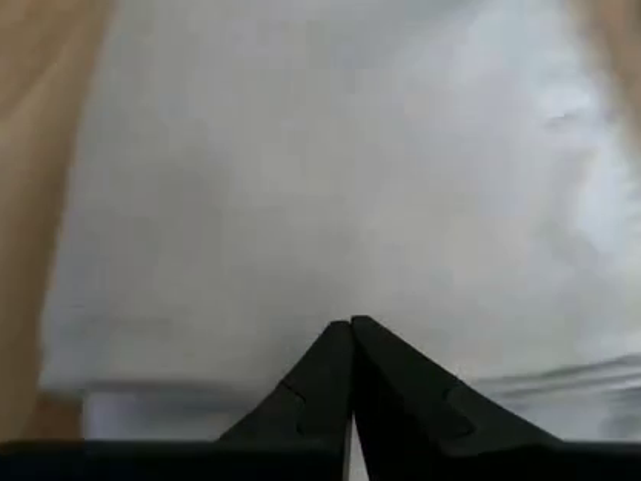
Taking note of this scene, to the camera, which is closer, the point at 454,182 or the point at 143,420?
the point at 143,420

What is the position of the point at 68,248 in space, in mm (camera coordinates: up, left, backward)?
(-2, 67, -131)

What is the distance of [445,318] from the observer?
0.531ft

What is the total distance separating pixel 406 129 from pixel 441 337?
0.080 m

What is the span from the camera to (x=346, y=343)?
0.293 feet

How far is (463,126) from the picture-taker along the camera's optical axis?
20.3 cm

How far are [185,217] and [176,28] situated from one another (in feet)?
0.242

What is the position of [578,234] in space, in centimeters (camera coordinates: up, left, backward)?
(0.2, -10.3, -20.0)

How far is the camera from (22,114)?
0.142 m

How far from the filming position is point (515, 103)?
0.720 ft

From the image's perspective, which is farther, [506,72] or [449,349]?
[506,72]

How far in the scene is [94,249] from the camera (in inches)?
5.25

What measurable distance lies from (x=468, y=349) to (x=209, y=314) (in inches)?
3.24

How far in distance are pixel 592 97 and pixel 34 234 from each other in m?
0.245

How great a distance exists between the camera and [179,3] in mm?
179

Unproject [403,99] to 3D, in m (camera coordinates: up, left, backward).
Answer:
(0.055, -0.033, -0.197)

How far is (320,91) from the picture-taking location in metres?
0.185

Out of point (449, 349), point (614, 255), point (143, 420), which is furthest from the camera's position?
point (614, 255)

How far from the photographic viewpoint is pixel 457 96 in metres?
0.209

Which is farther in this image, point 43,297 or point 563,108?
point 563,108

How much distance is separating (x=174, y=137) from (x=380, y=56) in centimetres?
9.4

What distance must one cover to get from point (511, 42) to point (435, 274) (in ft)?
0.441

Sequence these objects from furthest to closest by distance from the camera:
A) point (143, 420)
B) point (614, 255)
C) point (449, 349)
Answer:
point (614, 255)
point (449, 349)
point (143, 420)
